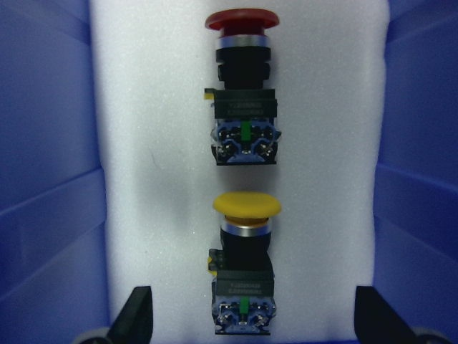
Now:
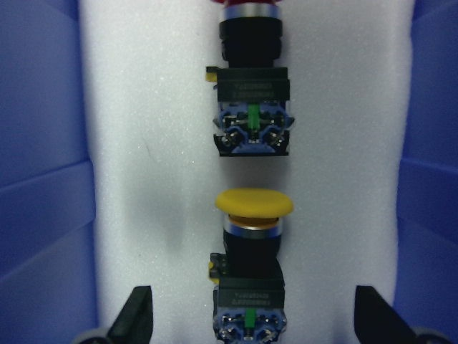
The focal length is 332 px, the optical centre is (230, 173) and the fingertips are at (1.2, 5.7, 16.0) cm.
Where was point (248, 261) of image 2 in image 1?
[242, 256]
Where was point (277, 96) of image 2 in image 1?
[266, 113]
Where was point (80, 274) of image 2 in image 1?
[94, 269]
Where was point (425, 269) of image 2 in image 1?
[397, 262]
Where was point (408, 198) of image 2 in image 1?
[383, 200]
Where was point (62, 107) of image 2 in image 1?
[77, 122]
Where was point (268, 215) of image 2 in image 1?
[259, 215]
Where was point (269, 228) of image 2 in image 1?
[260, 227]
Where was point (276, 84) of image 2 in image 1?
[265, 103]
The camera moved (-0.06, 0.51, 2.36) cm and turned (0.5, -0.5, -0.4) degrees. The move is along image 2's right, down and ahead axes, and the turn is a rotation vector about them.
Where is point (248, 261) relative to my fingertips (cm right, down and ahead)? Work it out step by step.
Same point in image 1: (242, 256)
Lens distortion: small
With the camera's turn undone = (242, 256) rotated by (-0.5, 0.5, 0.4) degrees = (244, 259)
Parallax in x = 244 - 248 = -4 px, too small to triangulate
Estimated depth: about 16.1 cm
Right of the camera = (x - centre x) * depth / focal length = (248 - 230) * 16.1 / 332 = 0.9 cm
Down from the camera = (y - centre y) * depth / focal length = (261 - 173) * 16.1 / 332 = 4.3 cm
From the fingertips = (right, down, depth) - fingertips = (0.9, 4.3, 16.1) - (1.2, 5.7, 16.0) = (-0.3, -1.4, 0.1) cm
Would the fingertips close on that exact spot? maybe
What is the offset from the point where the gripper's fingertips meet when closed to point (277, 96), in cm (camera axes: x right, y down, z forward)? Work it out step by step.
Same point in image 1: (266, 113)
Lens distortion: small
With the camera's turn undone = (266, 113) rotated by (-0.5, 0.5, 0.4) degrees = (269, 116)
Parallax in y = 116 - 96 = 20 px
Pixels from centre = 116 - 173 = -57 px
Depth = (focal length * move down - pixels from centre * move ahead) / parallax = (332 * 0.51 - (-57) * 2.36) / 20 = (169.32 - (-134.52)) / 20 = 303.84 / 20 = 15.2 cm
Right of the camera = (x - centre x) * depth / focal length = (277 - 230) * 15.2 / 332 = 2.2 cm
Down from the camera = (y - centre y) * depth / focal length = (96 - 173) * 15.2 / 332 = -3.5 cm
From the fingertips = (right, down, depth) - fingertips = (2.2, -3.5, 15.2) - (1.2, 5.7, 16.0) = (1.0, -9.2, -0.8) cm
Would the fingertips close on that exact spot? no
